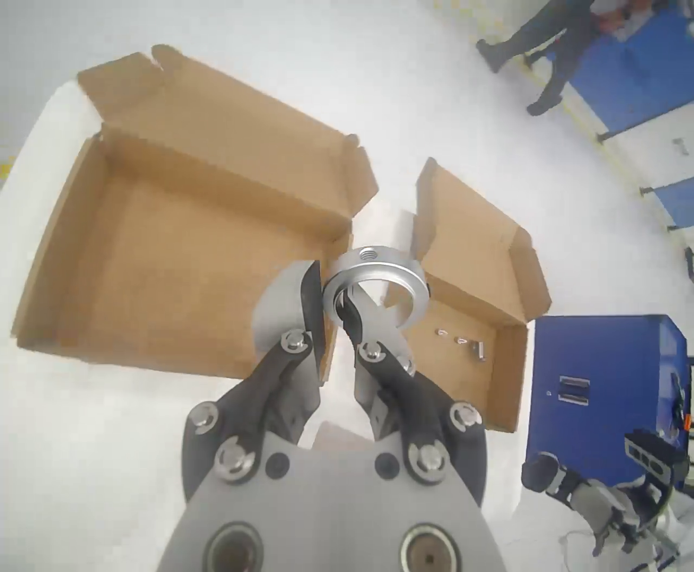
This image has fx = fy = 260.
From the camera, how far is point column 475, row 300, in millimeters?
About 477mm.
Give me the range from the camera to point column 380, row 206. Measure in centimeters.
About 48.1cm.
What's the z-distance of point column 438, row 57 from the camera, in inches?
About 68.2in.
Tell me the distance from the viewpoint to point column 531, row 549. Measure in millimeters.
About 1527mm.
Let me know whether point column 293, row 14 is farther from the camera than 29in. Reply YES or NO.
YES.
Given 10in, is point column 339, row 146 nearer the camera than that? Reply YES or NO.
NO.
